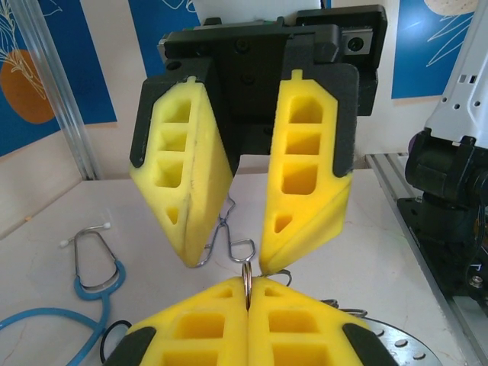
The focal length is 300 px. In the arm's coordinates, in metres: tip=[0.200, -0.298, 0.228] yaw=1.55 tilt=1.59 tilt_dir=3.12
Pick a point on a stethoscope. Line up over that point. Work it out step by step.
Stethoscope: at (101, 291)
Spot straight below the gripper: below the image
Gap right in the image ≈ -0.228 m
Gap up in the image ≈ 0.228 m
Image right, in the arm's axes = (cos(yaw), sin(yaw)) = (cos(1.55), sin(1.55)) = (0.021, 1.000)
Image up, in the arm's axes = (-sin(yaw), cos(yaw)) = (-1.000, 0.021)
Move = gap right × image right + gap up × image up = -0.228 × (0.021, 1.000) + 0.228 × (-1.000, 0.021) = (-0.233, -0.223) m
Goal = tip + move = (0.200, -0.298) + (-0.233, -0.223) = (-0.033, -0.521) m
Distance to move = √((-0.233)² + (-0.223)²) = 0.323 m
Already lined up (within 0.02 m)? 0.323 ≥ 0.02, so no
